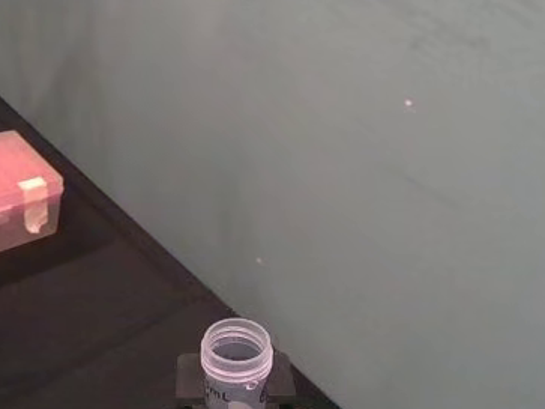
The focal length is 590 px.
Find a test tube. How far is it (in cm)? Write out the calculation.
Position in the image: (236, 345)
Endpoints: (207, 405), (264, 405)
Apparent size = 264 − 207 = 57 px
True size ≈ 1.4 cm
Depth = focal length × true size ÷ apparent size = 590 × 1.4 ÷ 57 = 14.5 cm
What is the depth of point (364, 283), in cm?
80.5
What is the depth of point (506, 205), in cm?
63.5
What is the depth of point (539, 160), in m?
0.599
